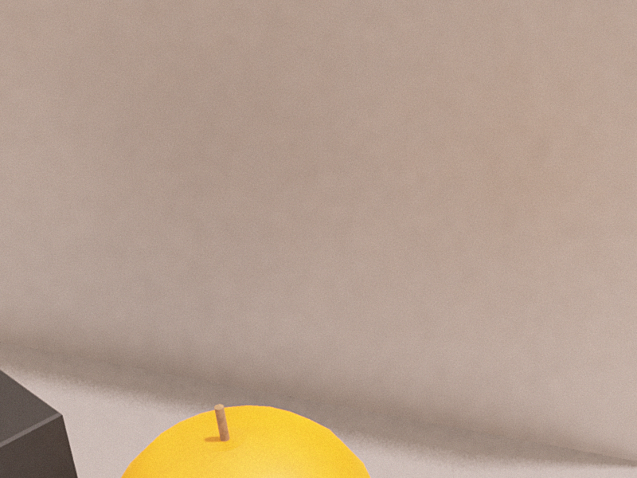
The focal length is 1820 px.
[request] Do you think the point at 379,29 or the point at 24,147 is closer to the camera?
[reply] The point at 379,29
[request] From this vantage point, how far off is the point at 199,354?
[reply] ~63cm
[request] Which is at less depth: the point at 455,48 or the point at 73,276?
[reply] The point at 455,48
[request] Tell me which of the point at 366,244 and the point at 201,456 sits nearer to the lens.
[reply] The point at 201,456
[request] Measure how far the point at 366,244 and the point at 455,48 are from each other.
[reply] ~8cm
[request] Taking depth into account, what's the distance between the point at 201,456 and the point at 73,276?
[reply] ~18cm
